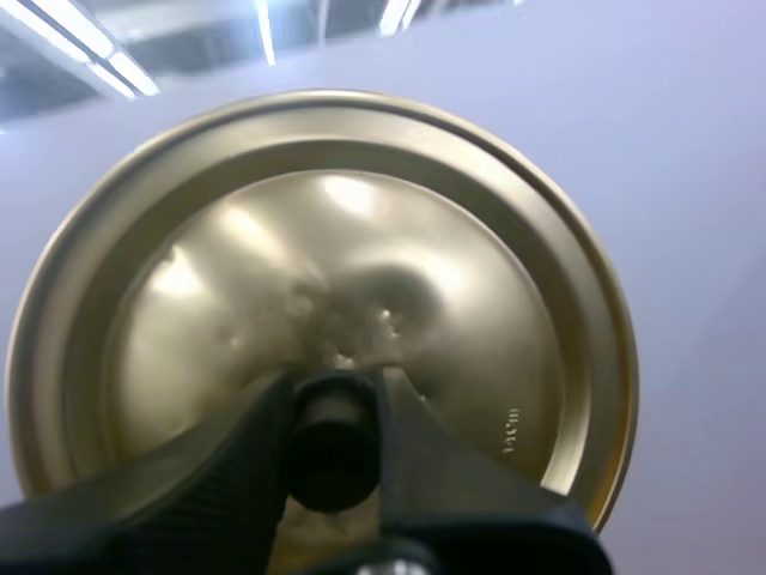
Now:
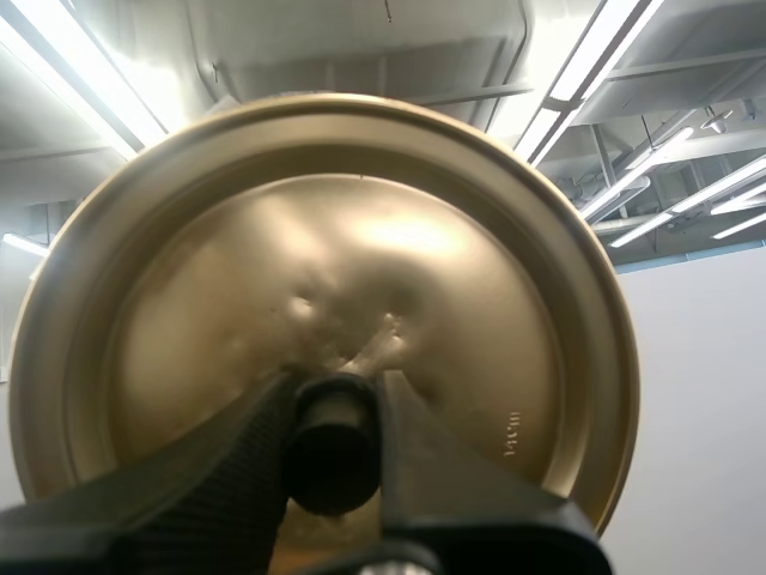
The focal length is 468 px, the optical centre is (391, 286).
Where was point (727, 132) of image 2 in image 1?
out of view
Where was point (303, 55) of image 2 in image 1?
out of view
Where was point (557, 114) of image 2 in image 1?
out of view
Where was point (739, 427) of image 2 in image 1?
[680, 173]
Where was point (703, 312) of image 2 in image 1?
[658, 31]
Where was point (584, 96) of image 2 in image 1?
out of view
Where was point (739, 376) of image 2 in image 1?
[688, 113]
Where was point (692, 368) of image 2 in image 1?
[638, 106]
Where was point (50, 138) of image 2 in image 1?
out of view
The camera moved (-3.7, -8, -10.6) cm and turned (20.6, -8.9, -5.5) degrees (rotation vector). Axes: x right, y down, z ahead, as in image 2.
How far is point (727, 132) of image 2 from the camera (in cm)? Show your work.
Match in image 1: out of view, so can't triangulate
Estimated depth ≈ 284.5 cm
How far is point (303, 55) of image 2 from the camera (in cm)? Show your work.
Match in image 1: out of view, so can't triangulate
Estimated depth ≈ 183.9 cm
